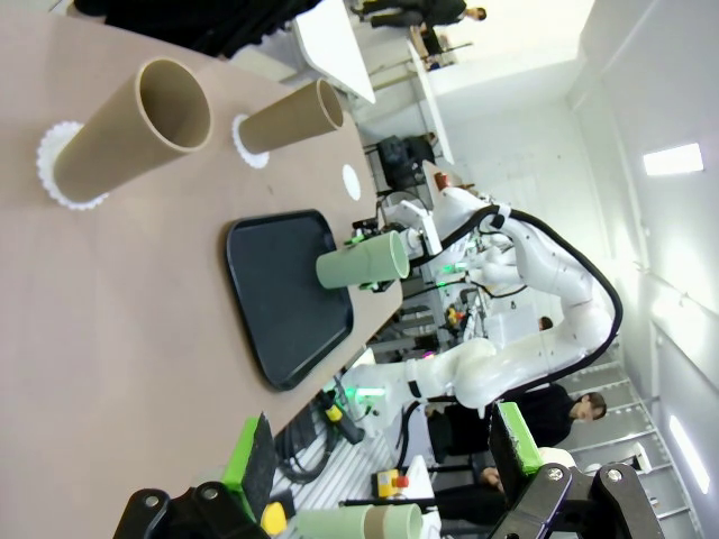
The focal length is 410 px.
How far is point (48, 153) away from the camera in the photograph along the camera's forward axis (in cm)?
30.8

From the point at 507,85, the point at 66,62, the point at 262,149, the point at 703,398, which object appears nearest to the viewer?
the point at 66,62

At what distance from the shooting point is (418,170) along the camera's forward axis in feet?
10.668

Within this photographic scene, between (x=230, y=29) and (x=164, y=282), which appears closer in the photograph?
(x=164, y=282)

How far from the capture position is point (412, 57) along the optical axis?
3.217 metres

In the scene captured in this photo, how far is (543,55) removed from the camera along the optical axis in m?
3.463

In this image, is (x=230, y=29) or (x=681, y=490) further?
(x=681, y=490)

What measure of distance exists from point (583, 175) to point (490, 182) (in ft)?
4.119

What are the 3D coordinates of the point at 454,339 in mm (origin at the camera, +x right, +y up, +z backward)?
(615, -409, -2573)

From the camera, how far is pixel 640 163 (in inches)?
118.49

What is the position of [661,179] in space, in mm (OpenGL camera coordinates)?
(2521, 811, -2691)

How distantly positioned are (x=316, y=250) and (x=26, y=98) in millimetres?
582

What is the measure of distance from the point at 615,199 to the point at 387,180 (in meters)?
2.711

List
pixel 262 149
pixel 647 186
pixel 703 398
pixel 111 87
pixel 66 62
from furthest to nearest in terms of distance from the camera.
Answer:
1. pixel 647 186
2. pixel 703 398
3. pixel 262 149
4. pixel 111 87
5. pixel 66 62

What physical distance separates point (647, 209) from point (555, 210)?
173.0 cm

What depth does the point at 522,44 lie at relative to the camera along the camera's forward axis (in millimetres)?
3454

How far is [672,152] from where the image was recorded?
7.490 ft

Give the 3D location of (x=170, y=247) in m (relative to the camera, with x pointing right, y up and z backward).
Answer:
(-0.225, 0.034, -0.452)

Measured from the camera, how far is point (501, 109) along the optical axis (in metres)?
4.665

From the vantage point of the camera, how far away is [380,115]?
3963 millimetres

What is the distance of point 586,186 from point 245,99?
509.6 centimetres

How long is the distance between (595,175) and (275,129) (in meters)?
4.949

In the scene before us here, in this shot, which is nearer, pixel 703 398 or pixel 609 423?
pixel 703 398
